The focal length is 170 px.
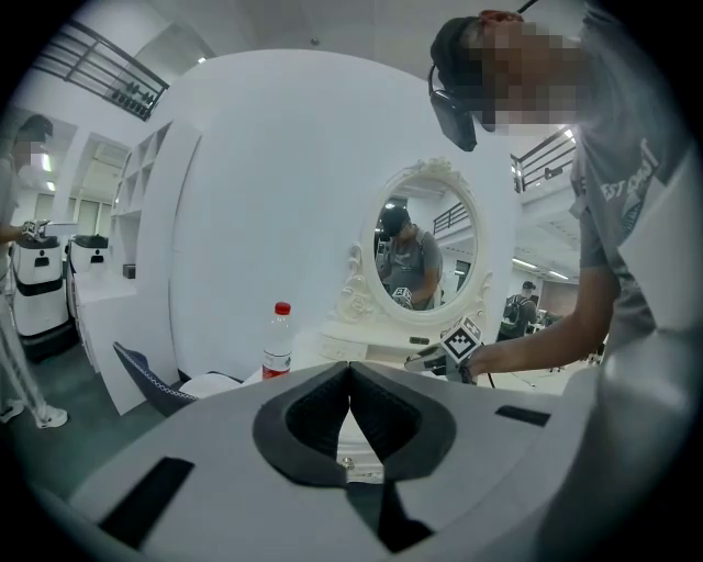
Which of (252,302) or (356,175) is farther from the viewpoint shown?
(252,302)

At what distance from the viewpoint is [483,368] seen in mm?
278

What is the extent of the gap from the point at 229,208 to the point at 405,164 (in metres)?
0.867

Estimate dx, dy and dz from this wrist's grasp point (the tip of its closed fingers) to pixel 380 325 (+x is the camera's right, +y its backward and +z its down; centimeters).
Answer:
(11.7, -54.8, 13.0)

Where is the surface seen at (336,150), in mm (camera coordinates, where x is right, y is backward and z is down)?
(-58, -610, -567)

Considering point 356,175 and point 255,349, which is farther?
point 255,349

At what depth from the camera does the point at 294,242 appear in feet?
2.187

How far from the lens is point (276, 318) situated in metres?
0.309

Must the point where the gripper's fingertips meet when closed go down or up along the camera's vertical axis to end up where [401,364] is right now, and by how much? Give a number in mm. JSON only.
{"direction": "down", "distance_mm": 268}

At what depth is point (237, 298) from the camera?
2.388ft

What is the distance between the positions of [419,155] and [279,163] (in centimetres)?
63.1

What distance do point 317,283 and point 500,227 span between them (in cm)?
87.0

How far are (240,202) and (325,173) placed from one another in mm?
449

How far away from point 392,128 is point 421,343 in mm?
927

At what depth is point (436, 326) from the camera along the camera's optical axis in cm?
63.0

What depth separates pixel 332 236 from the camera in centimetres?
64.8

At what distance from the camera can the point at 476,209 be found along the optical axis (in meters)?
0.577

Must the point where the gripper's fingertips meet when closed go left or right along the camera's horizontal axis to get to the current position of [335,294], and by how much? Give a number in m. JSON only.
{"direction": "left", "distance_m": 0.067}

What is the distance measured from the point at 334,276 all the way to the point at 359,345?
28.6 centimetres

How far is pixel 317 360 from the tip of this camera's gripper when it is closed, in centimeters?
47.9

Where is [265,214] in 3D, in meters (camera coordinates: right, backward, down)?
(-0.382, -0.672, -0.301)

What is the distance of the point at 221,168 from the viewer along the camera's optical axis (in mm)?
687

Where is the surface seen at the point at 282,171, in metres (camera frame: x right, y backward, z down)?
(-0.306, -0.645, -0.500)

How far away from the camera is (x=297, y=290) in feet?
2.250
